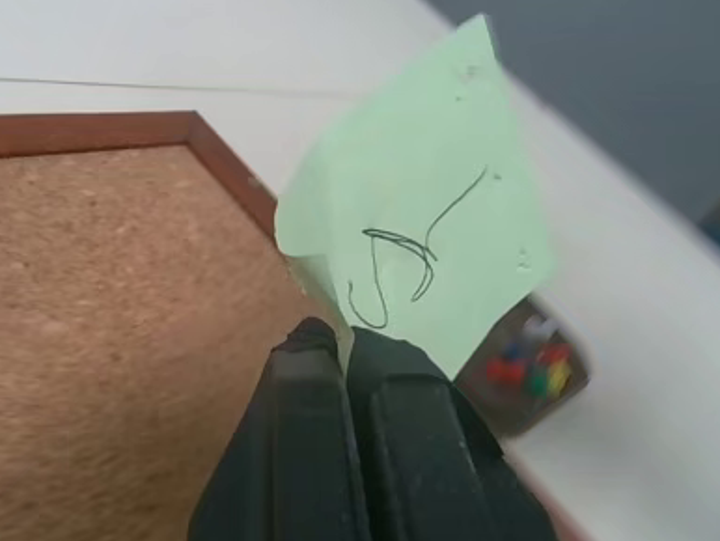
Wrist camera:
Query: Tell me the distance from the viewpoint to the point at (66, 92). Answer in inches.
Result: 10.6 inches
Query: Tell me the distance from the viewpoint to the point at (137, 138). Answer in inches.
Result: 9.7 inches
Query: Tell me the distance from the viewpoint to the point at (584, 383). Answer in inches.
Result: 11.8 inches
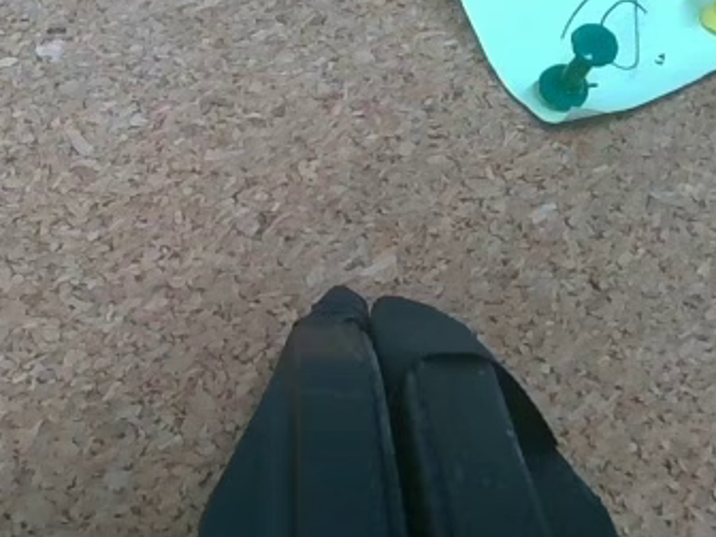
Query: Tell me the distance from the viewpoint to the point at (665, 216). Answer in inches.
Result: 4.8 inches
Query: Tell me the distance from the viewpoint to the point at (122, 459). Answer in inches.
Result: 3.7 inches
Query: Tell me the distance from the viewpoint to the green pin at (576, 71). Answer in inches.
Result: 4.9 inches
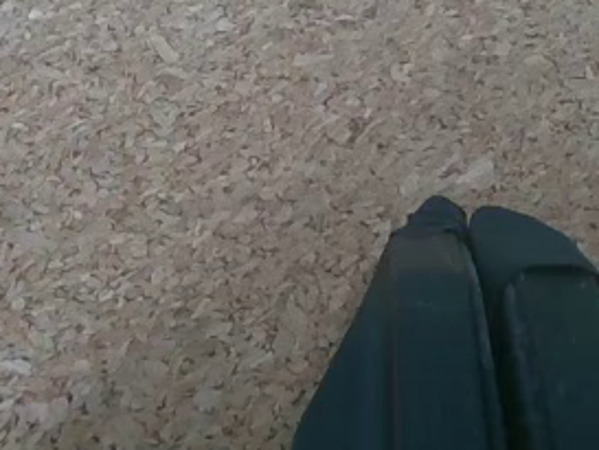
Query: Tell me the distance from the viewpoint to the point at (27, 29). Answer in inches.
Result: 4.8 inches
Query: Tell me the distance from the viewpoint to the point at (525, 150). Answer in inches.
Result: 4.3 inches
Query: Tell me the distance from the viewpoint to the point at (387, 211). Answer in inches.
Result: 4.2 inches
